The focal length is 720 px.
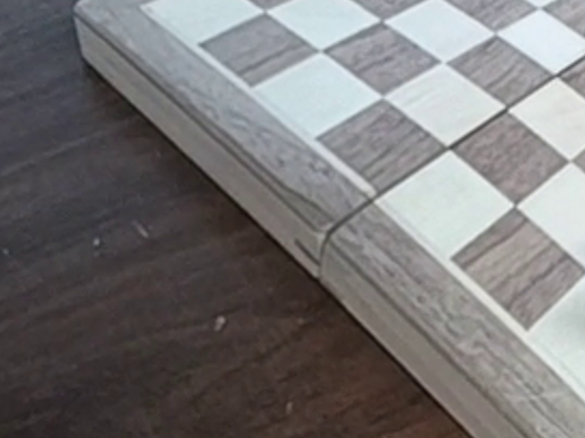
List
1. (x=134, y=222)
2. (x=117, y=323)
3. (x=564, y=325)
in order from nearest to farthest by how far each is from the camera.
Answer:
(x=564, y=325), (x=117, y=323), (x=134, y=222)

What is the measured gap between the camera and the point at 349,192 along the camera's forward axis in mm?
209

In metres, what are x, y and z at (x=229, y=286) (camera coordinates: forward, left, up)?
(0.219, 0.019, -0.021)

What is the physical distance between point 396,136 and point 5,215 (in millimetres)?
131

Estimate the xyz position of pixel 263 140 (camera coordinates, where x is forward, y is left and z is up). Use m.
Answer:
(0.220, 0.009, 0.024)

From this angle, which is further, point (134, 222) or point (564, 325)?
point (134, 222)

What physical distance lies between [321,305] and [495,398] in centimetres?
6.3

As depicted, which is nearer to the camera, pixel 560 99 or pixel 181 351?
pixel 181 351

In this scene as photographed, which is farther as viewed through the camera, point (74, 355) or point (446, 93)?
point (446, 93)

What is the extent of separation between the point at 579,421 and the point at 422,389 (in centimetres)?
4.8

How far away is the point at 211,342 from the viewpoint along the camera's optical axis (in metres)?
0.21

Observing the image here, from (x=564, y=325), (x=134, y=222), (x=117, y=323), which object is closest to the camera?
(x=564, y=325)

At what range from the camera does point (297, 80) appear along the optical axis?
0.24 m

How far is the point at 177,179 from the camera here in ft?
0.80

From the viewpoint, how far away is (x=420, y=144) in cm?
22.3

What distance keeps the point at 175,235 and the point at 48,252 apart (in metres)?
0.04

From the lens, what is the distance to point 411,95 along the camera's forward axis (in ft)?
0.78

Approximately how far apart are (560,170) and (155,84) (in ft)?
0.44

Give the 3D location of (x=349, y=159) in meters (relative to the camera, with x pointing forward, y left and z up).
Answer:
(0.217, -0.017, 0.018)

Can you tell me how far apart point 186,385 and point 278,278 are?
0.04 meters

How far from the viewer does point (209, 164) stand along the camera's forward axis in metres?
0.24

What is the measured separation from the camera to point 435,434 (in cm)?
19.2

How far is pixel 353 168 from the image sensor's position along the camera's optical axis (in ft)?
0.71
